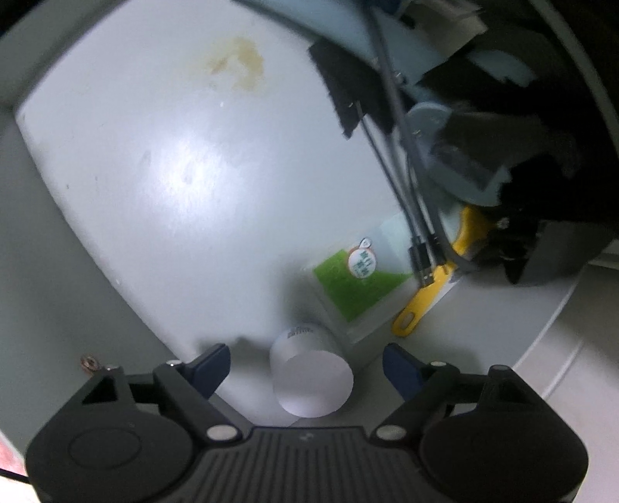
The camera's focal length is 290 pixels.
Q1. Would you say pixel [482, 391] or pixel [354, 214] is farther from the camera? Answer in a sentence.
A1. Between pixel [482, 391] and pixel [354, 214], the greater distance from the camera belongs to pixel [354, 214].

Q2. I'm wondering how far pixel [365, 491] is from pixel [200, 279]. Roughly is fine. Answer in a sentence.
A2. Measured in 3D, the distance from pixel [200, 279] to pixel [365, 491] is 6 inches.

Q3. Which object, pixel [365, 491] or pixel [200, 279], has more distance to the camera? Answer in a sentence.
A3. From the camera's viewpoint, the farther of pixel [365, 491] and pixel [200, 279] is pixel [200, 279].

Q4. please estimate depth for pixel [253, 70]
Roughly is fine. Answer in a sentence.
A4. The camera's distance to pixel [253, 70] comes out to 6 inches.

Q5. Can you tell me which is farther away, pixel [502, 339] or pixel [186, 472]? Answer in a sentence.
A5. Given pixel [502, 339] and pixel [186, 472], the farther one from the lens is pixel [502, 339].

Q6. Estimate how far pixel [253, 70] lies from pixel [482, 391] in the physical scene. Roughly is fine. Answer in a sentence.
A6. From pixel [482, 391] to pixel [253, 70] it is 8 inches.

Q7. How far is pixel [502, 339] from pixel [354, 214]? Roughly is fine. Answer in a sentence.
A7. The segment joining pixel [502, 339] and pixel [354, 214] has a length of 5 inches.

